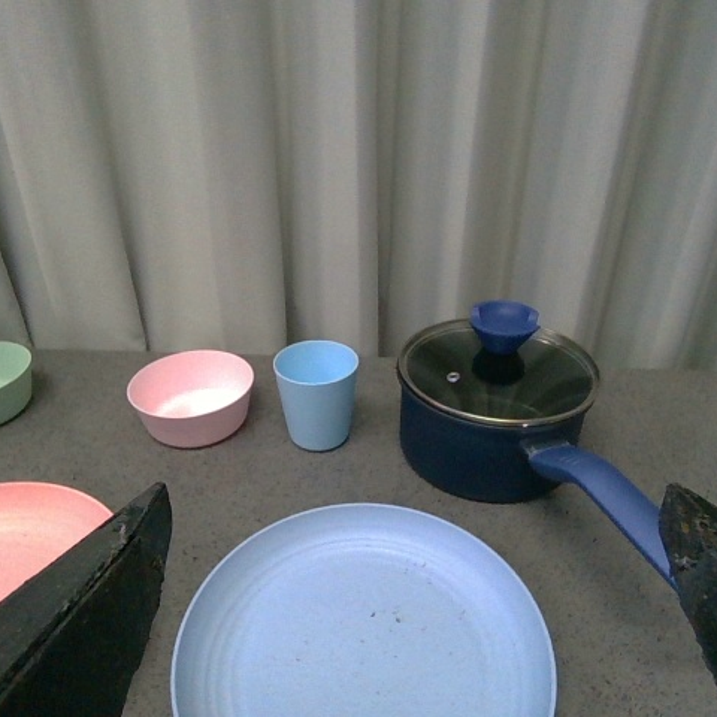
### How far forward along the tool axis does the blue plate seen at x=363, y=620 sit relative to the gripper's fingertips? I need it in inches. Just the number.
7.2

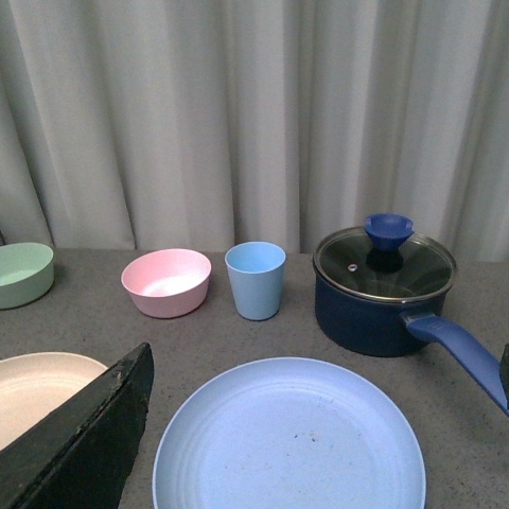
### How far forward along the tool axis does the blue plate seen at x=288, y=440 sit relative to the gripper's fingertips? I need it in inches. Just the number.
7.2

